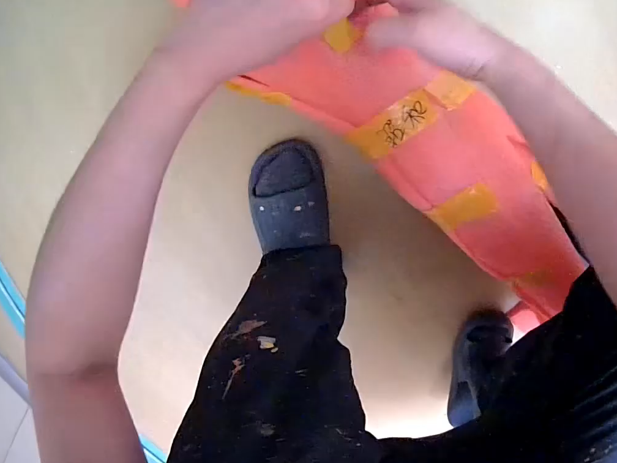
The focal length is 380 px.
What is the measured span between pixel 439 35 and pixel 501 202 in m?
0.251

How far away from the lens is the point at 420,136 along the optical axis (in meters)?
0.381

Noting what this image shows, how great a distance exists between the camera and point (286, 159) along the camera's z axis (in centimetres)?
48.9

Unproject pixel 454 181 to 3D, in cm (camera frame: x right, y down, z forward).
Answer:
(16.2, -5.7, 39.8)

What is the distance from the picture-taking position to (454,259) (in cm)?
60.7

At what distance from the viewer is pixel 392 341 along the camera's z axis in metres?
0.663

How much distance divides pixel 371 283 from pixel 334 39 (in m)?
0.407

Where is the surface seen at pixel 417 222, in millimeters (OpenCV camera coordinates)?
(175, -16, 589)

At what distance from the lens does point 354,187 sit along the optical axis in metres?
0.570

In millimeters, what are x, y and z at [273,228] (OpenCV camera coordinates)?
(-47, -4, 505)

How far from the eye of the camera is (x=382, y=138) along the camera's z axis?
39.0 centimetres

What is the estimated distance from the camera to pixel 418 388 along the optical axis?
0.702 m

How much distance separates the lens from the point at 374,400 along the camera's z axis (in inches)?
27.81

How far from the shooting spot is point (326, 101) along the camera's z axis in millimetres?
379
